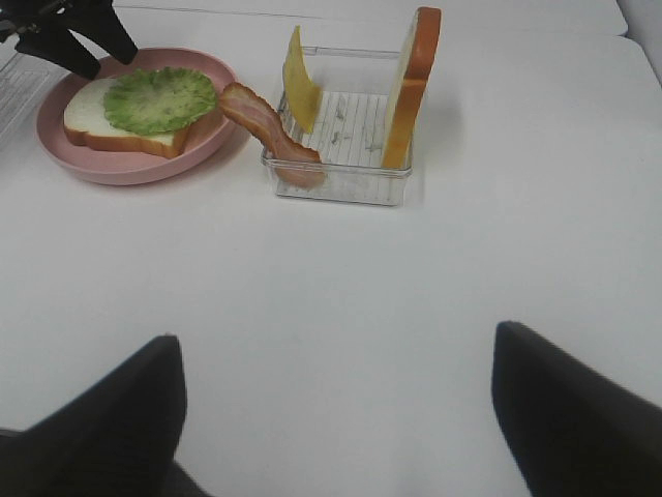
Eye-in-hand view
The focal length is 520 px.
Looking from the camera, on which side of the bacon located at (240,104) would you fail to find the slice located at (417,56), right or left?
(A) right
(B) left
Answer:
(B)
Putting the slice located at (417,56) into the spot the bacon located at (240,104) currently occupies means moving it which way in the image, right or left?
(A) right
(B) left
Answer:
(B)
